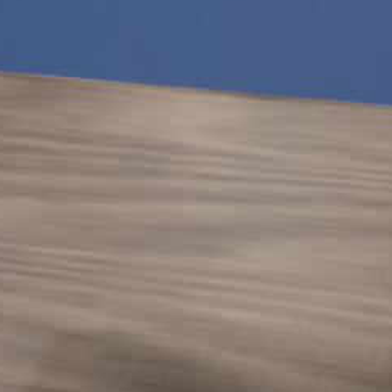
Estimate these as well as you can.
Input: Depth to the spot at pixel (x=25, y=225), please.
Output: 15.4 cm.
Input: The spot at pixel (x=391, y=55) or the spot at pixel (x=344, y=258): which one is nearer the camera?
Output: The spot at pixel (x=344, y=258).
Input: Going by depth from the camera, is the spot at pixel (x=291, y=80) the nearer one relative to the spot at pixel (x=25, y=355)? Yes or no?
Output: No.
Input: distance camera the spot at pixel (x=32, y=350)
Output: 14.9 cm.
Input: Estimate the distance between the camera and the spot at pixel (x=375, y=126).
Output: 14.9 cm.
